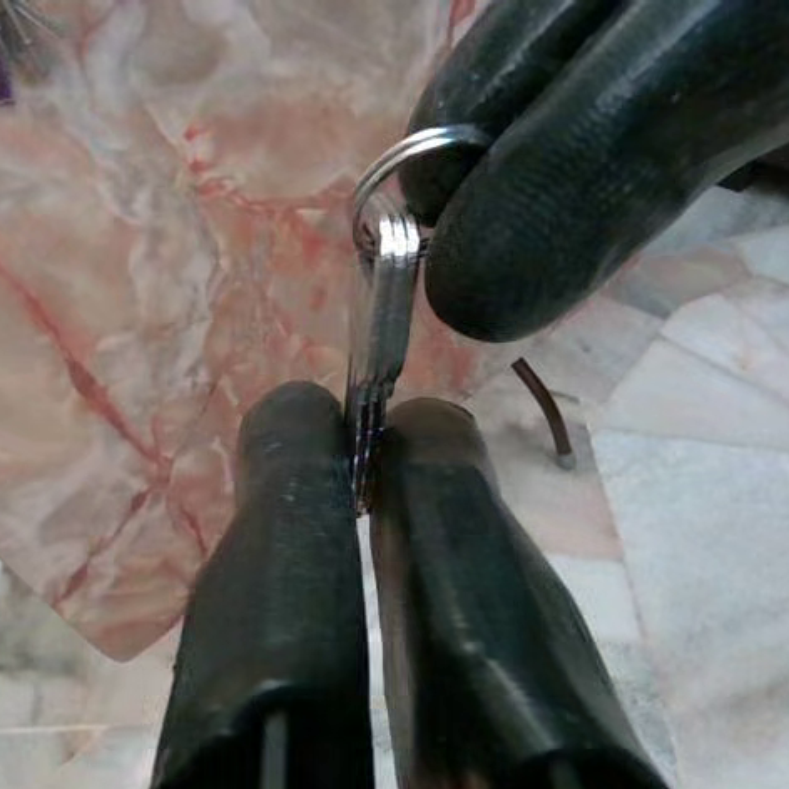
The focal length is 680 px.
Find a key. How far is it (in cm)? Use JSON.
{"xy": [390, 243], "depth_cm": 7.5}
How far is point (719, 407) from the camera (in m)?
1.015
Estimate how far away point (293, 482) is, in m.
0.074
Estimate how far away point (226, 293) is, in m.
0.561
